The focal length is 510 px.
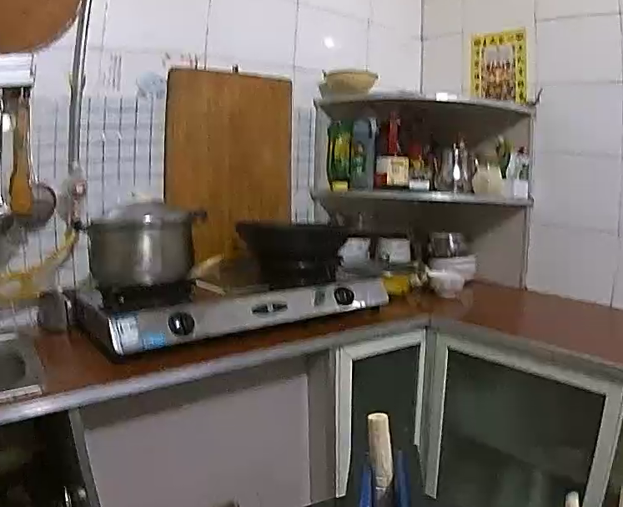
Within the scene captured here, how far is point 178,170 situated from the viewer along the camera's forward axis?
4.750 feet

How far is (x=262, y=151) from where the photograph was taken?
160.9 centimetres

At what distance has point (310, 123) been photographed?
173.3 cm

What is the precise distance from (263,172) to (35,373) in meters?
0.962

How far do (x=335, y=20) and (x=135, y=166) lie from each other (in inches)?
35.30

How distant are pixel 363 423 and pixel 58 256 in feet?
2.967

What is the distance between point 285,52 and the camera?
1.643 meters

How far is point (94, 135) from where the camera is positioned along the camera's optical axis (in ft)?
4.283

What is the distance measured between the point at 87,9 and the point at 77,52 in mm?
125

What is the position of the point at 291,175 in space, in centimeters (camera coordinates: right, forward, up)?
(-6.9, 171.1, 25.9)

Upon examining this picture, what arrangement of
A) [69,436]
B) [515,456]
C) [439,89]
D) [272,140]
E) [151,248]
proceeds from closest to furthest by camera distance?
[69,436], [151,248], [515,456], [272,140], [439,89]

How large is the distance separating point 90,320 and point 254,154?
76.3 centimetres

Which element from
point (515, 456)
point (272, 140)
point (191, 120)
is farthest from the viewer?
point (272, 140)

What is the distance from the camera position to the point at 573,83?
1493 mm

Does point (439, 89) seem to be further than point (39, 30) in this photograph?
Yes

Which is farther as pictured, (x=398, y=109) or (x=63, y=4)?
(x=398, y=109)

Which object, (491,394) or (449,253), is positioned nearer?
(491,394)

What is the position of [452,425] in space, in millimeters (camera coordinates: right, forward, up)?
(375, 1289, -457)

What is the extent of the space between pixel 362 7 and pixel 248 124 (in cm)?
69.9

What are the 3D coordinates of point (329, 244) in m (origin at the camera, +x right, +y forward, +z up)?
(0.046, 1.321, 0.024)

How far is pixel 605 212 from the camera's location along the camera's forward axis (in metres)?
1.433

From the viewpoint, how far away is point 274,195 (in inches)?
64.93

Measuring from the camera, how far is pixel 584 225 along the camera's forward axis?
1.499 metres
